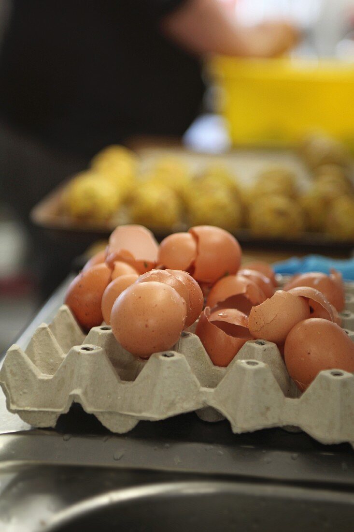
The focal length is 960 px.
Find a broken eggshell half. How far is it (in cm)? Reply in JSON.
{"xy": [220, 338], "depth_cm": 58.6}
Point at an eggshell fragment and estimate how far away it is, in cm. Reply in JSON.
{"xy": [148, 318], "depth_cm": 54.0}
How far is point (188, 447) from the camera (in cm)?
53.9
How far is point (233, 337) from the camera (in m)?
0.59
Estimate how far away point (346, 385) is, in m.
0.53
